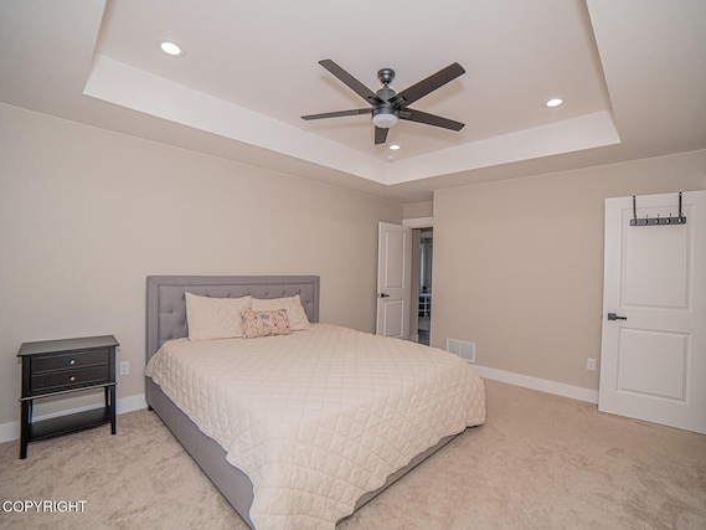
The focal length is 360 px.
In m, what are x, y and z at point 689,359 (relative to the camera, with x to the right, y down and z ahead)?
(2.89, 0.81, 3.08)

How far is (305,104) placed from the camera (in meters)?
2.98

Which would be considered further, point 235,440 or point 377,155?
point 377,155

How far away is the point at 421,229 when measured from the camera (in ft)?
20.1

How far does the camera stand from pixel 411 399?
2220 millimetres

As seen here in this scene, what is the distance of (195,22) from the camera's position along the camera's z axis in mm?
2006

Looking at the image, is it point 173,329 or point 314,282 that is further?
point 314,282

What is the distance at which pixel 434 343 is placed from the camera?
4932 mm

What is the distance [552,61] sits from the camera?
2.31 meters

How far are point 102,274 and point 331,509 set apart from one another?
8.52ft

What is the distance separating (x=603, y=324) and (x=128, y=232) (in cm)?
448

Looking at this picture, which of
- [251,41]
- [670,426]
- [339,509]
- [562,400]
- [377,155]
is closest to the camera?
[339,509]

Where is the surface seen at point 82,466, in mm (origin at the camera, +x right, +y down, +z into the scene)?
(-1740, 1292, 2269)

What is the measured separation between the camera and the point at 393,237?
5.46 m

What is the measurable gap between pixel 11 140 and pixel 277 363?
2507 millimetres

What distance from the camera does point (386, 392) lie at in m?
2.10

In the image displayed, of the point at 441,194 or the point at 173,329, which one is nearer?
the point at 173,329

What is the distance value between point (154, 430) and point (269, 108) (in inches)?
111

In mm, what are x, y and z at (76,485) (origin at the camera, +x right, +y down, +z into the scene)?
(-1629, 1300, 2077)

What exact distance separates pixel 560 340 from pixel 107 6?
15.3ft

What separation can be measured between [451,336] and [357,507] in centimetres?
314

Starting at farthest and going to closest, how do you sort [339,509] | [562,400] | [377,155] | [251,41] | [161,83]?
1. [377,155]
2. [562,400]
3. [161,83]
4. [251,41]
5. [339,509]

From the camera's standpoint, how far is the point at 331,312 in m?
4.82
